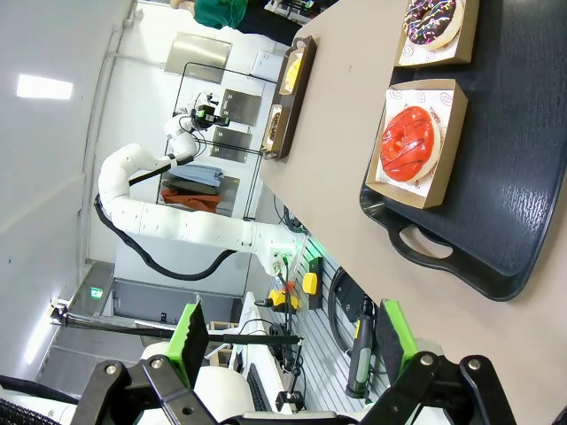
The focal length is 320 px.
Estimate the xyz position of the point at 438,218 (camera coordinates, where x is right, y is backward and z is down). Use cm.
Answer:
(16.8, -32.9, -0.2)

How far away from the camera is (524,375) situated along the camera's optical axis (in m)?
0.193

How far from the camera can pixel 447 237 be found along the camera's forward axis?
313mm

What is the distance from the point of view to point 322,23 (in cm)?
80.5

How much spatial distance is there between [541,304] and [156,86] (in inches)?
181.38

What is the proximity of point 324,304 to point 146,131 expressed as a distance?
4.046 meters

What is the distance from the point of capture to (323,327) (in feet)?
2.715

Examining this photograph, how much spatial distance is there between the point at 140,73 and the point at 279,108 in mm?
3823

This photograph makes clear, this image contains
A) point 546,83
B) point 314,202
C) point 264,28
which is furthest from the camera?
point 264,28

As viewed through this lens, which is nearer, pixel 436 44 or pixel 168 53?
pixel 436 44

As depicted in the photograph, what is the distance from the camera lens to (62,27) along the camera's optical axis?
2.021 meters

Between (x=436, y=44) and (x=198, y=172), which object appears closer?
(x=436, y=44)

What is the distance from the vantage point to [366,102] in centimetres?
52.4

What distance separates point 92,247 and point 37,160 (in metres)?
2.265

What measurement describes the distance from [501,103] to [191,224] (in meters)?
0.937

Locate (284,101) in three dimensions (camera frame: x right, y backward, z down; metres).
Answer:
(-0.008, -0.951, -0.368)

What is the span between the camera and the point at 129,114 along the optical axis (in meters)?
3.908

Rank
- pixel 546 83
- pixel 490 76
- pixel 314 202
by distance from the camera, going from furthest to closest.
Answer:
pixel 314 202 → pixel 490 76 → pixel 546 83

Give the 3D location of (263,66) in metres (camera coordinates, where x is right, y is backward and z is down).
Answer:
(-0.326, -4.022, -2.081)

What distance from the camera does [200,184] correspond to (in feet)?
14.248

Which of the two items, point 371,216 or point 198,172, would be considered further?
point 198,172

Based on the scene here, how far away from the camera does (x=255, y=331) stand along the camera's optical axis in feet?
3.855

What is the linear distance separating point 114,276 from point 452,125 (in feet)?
17.028
